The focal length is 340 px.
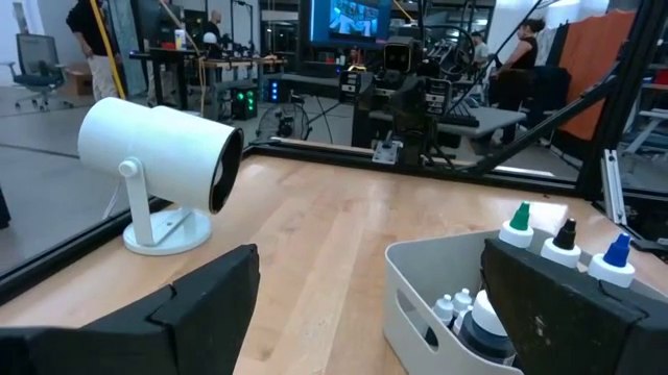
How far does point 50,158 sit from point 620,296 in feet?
11.649

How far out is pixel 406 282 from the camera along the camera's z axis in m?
0.260

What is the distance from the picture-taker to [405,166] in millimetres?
741

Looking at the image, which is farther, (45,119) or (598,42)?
(45,119)

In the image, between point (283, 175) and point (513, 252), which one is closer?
point (513, 252)

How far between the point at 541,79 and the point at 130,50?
3739 mm

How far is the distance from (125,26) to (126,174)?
3.571 metres

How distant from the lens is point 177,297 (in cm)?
6.8

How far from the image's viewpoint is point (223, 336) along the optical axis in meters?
0.080

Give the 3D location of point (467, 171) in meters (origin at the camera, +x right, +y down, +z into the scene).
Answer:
(0.279, -0.041, 0.723)

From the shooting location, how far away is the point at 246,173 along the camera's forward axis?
67.4 centimetres

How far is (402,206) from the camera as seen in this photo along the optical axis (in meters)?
0.579

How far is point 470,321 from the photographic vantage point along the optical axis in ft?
0.816

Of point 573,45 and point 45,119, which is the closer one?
point 573,45

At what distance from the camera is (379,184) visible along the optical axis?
2.192ft

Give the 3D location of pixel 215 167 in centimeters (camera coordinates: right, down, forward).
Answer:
(-12.7, -2.5, 35.4)

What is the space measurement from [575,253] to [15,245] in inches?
86.31

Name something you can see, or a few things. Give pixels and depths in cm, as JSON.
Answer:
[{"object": "bin", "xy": [438, 281], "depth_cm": 34.6}]
